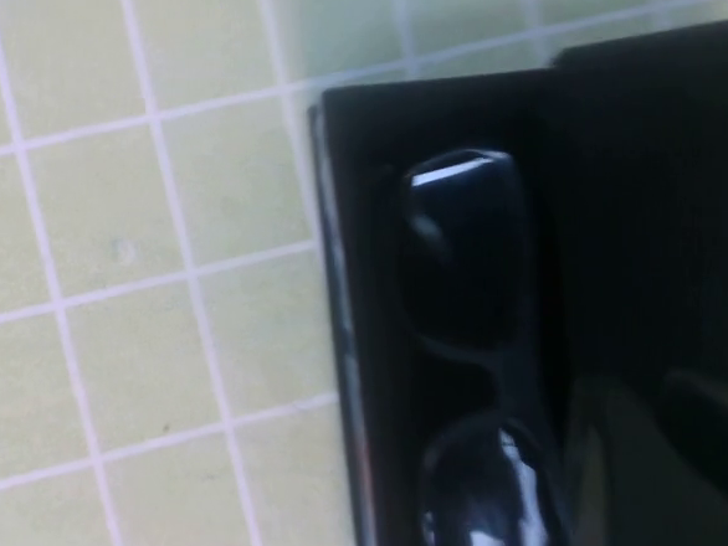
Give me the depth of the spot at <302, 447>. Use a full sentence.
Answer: In camera coordinates, the spot at <302, 447> has a depth of 0.239 m.
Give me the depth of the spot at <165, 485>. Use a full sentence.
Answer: In camera coordinates, the spot at <165, 485> has a depth of 0.235 m.
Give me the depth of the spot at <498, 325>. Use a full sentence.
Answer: In camera coordinates, the spot at <498, 325> has a depth of 0.223 m.
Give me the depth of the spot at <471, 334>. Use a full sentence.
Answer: In camera coordinates, the spot at <471, 334> has a depth of 0.223 m.
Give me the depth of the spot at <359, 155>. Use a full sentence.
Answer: In camera coordinates, the spot at <359, 155> has a depth of 0.227 m.
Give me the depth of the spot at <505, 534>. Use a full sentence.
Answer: In camera coordinates, the spot at <505, 534> has a depth of 0.221 m.
